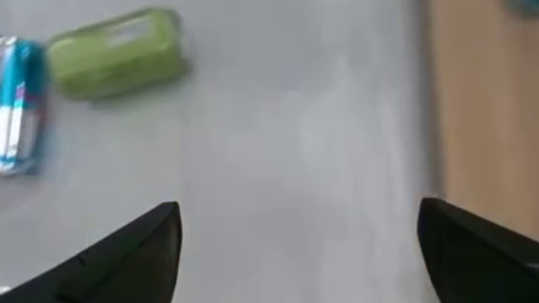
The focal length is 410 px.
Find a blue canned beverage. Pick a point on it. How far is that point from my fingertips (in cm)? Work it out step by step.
Where the fingertips would meet: at (301, 227), depth ≈ 10.9 cm
Blue canned beverage: at (13, 88), depth ≈ 38.8 cm
Ahead = object depth − fingertip depth = 38.8 − 10.9 = 27.9 cm
Right of the fingertips ≈ -24.5 cm
Down from the fingertips ≈ -8.3 cm
Straight-line distance = √(ahead² + right² + down²) = √(27.9² + (-24.5)² + (-8.3)²) = 38.0 cm
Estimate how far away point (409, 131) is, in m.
0.399
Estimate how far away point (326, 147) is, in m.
0.405
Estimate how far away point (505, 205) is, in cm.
34.0
